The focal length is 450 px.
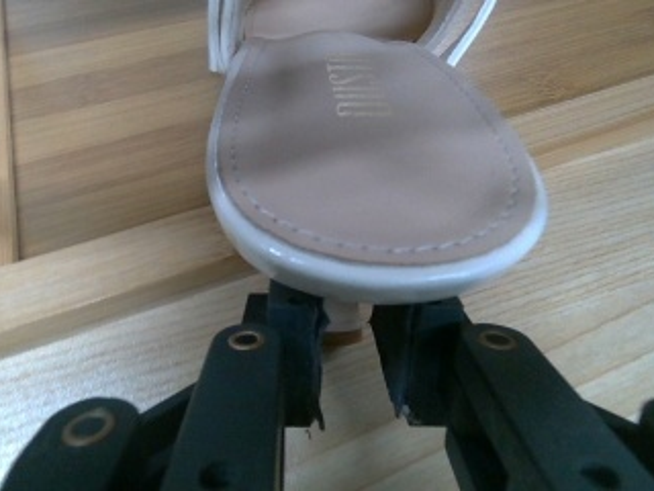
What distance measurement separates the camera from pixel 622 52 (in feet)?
0.633

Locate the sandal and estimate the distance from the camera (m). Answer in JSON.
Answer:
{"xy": [372, 162], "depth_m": 0.084}

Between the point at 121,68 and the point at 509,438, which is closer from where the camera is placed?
the point at 509,438

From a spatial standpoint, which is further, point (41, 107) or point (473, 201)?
point (41, 107)

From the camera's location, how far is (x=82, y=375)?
4.27 inches

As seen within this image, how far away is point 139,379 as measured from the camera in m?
0.109

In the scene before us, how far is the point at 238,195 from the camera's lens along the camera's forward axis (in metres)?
0.077

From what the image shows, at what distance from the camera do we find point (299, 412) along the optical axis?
3.03 inches

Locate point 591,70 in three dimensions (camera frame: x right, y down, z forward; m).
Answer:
(0.106, -0.070, 0.184)

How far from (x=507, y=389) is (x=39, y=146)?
15.4 centimetres

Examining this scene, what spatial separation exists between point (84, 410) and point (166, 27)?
170 millimetres

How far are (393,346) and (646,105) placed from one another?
151 millimetres

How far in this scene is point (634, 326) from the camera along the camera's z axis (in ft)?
0.421

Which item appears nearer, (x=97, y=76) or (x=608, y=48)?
(x=97, y=76)

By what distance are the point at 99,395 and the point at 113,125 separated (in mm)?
91

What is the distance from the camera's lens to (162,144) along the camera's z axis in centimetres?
14.6

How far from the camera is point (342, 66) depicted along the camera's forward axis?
0.352 ft

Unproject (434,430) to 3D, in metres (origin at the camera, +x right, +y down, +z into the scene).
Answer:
(0.026, 0.045, 0.109)
